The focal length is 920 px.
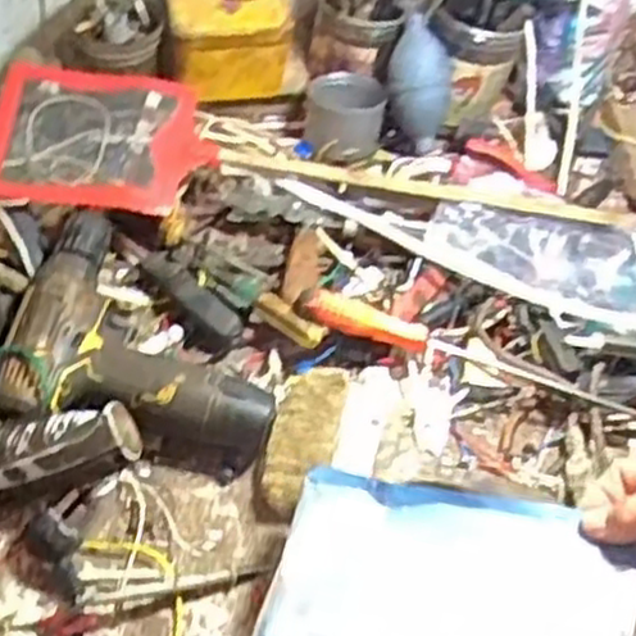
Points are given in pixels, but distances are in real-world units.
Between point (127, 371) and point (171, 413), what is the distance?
0.150 feet

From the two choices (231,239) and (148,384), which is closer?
(148,384)

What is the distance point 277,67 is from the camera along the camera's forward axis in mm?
881

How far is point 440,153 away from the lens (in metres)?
0.880

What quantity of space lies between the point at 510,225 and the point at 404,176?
0.340 ft

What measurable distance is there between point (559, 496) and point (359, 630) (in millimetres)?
224

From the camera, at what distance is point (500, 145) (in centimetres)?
89.4

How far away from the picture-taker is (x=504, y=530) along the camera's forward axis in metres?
0.563

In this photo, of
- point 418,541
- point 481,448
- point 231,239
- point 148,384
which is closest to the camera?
point 418,541

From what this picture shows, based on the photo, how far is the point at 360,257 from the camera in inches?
30.76

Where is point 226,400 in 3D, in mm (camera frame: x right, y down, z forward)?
(-64, 57, 630)

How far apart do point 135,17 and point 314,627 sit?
604 millimetres

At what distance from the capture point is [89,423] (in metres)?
0.578

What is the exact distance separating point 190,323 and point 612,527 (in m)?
0.339

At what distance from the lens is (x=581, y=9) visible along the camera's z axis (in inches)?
35.41

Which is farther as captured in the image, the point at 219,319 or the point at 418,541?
the point at 219,319

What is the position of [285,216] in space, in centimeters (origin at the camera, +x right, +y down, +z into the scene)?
(-3.0, -8.3, 79.3)

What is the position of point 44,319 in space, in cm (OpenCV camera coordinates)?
(-19.0, 0.1, 62.3)

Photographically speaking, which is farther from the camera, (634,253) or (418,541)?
(634,253)

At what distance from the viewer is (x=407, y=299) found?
75.6cm

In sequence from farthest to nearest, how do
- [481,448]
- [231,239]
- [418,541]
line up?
[231,239] → [481,448] → [418,541]

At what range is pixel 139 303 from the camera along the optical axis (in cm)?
73.4

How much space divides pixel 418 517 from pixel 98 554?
0.695 feet
